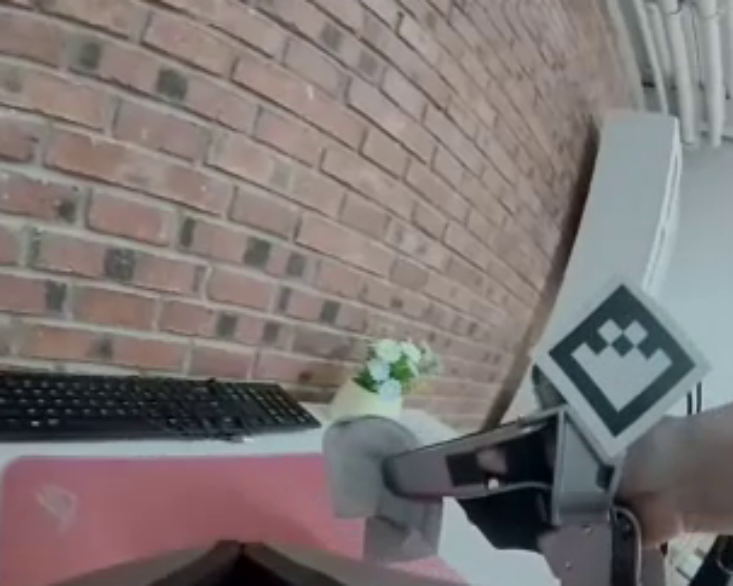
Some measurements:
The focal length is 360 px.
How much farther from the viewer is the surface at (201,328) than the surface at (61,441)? around 247 mm
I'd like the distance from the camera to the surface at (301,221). around 574 mm
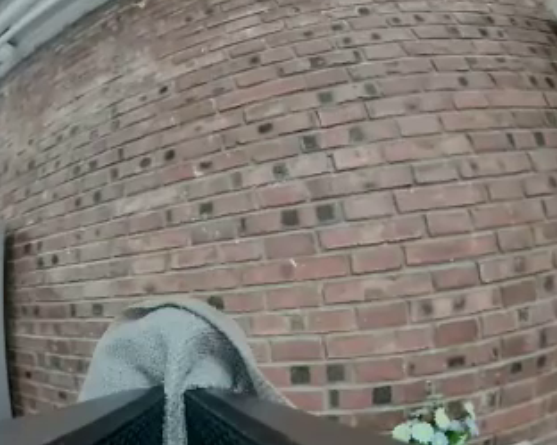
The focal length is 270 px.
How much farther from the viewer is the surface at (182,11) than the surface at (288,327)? around 241 mm
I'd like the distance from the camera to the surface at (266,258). around 631 mm
